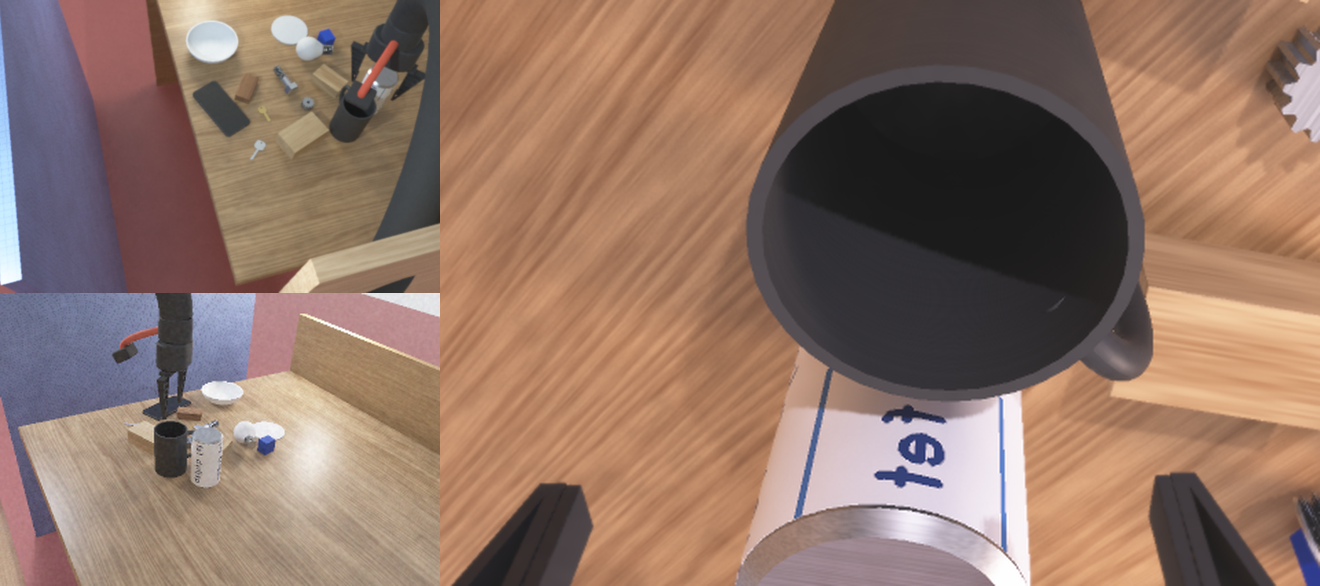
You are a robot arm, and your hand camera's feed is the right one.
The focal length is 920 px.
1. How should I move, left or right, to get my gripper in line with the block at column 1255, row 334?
Right, judging by the image.
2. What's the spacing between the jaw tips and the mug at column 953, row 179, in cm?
It measures 14.5 centimetres.
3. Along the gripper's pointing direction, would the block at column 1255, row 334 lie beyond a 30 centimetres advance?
no
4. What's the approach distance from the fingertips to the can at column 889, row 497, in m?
I'd say 0.043 metres.
